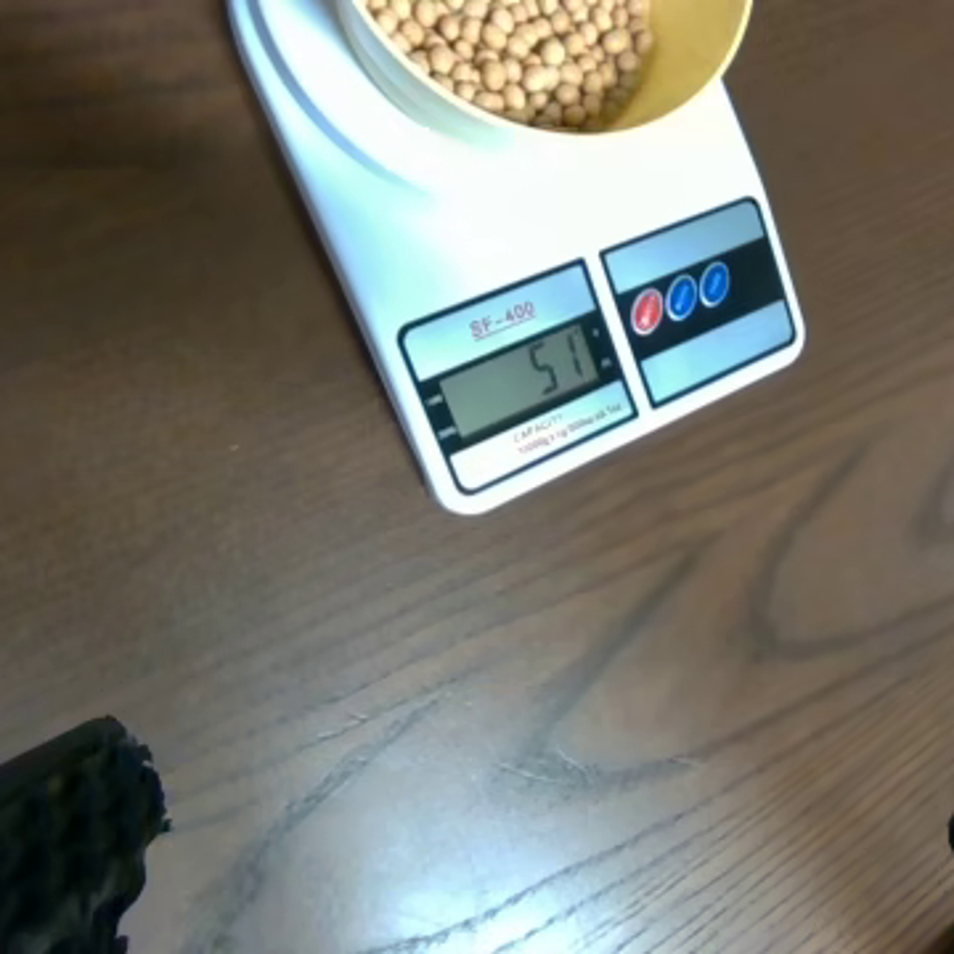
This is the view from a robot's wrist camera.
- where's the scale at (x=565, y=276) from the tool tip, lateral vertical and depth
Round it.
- right 0cm, up 1cm, forward 21cm
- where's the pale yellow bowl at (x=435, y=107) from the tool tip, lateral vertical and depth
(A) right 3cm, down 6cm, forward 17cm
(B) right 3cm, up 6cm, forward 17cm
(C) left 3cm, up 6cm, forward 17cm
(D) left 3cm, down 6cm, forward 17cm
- C
